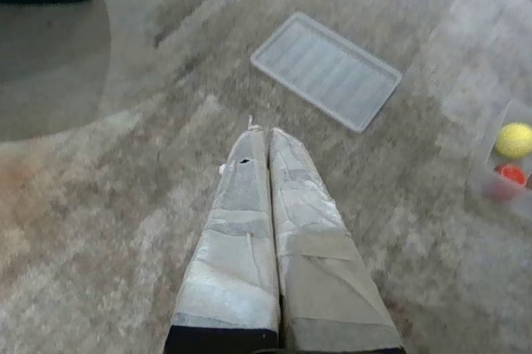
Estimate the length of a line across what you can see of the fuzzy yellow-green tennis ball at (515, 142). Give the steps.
True span ≈ 7.0 cm
Edge pixels: (510, 158), (522, 122)
Span in pixels = sqrt((522 - 510)^2 + (158 - 122)^2) = 38 px
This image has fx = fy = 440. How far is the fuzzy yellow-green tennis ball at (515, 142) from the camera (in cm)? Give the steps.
Distance from the camera = focal length * true span / span in pixels = 440 * 7.0 / 38 = 81.1 cm
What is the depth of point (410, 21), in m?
0.994
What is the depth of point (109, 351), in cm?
64.6
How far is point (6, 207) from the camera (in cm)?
73.3
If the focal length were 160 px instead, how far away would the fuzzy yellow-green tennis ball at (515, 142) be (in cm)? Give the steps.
Distance from the camera = focal length * true span / span in pixels = 160 * 7.0 / 38 = 29.5 cm
